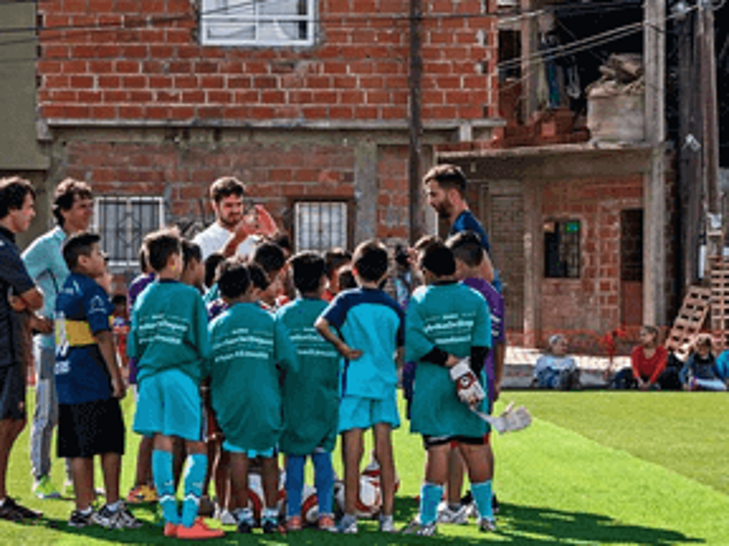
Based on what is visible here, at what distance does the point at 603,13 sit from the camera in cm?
3587

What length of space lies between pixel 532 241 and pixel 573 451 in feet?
72.4

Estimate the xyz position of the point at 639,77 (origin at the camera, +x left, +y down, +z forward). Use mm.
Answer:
(-4922, -3522, 34087)

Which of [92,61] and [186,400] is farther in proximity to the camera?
[92,61]

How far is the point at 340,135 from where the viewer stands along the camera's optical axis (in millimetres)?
29383

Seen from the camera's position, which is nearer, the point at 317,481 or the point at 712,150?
the point at 317,481

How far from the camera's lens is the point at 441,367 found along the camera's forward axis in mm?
10226

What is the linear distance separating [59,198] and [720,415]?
9.72 m

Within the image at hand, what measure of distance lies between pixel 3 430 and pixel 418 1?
62.3 feet

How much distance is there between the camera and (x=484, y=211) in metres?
38.6

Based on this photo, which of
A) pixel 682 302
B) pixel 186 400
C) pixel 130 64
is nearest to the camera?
pixel 186 400

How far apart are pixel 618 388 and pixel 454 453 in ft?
45.2

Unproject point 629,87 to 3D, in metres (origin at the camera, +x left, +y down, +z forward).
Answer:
(-4.72, -3.33, 33.91)

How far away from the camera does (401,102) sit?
29.2 meters

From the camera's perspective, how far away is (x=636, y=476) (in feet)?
42.8

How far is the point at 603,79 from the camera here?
34.5 m

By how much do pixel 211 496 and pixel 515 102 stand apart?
2590cm

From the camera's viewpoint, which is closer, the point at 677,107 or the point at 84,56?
the point at 84,56

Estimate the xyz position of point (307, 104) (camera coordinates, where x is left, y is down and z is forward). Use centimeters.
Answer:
(88, -261, 2908)

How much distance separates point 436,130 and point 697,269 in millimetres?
5233

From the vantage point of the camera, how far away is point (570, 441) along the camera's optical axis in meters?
15.9

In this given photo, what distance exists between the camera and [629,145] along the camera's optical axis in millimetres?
33898

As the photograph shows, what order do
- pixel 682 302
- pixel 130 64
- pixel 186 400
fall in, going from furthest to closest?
pixel 682 302
pixel 130 64
pixel 186 400
